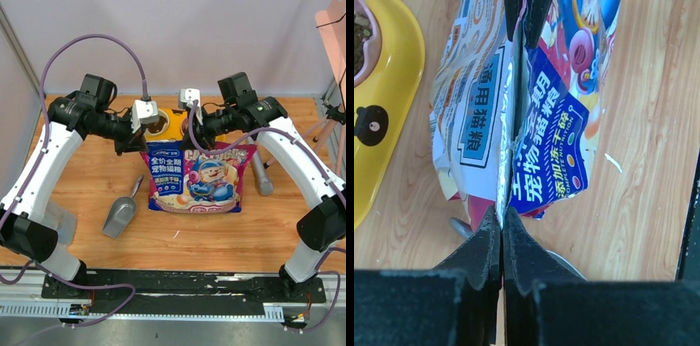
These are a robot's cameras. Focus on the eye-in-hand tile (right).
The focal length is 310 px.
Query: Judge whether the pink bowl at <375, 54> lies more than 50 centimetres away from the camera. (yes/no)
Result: No.
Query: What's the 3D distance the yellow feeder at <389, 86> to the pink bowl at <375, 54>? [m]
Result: The distance is about 0.040 metres.
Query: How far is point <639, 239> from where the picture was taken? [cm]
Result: Around 42.7 centimetres.
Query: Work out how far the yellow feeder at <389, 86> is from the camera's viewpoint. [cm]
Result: 38.2 centimetres or so.
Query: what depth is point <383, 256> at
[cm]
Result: Roughly 40.6 centimetres.
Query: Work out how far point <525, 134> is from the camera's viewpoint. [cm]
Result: Around 20.2 centimetres.
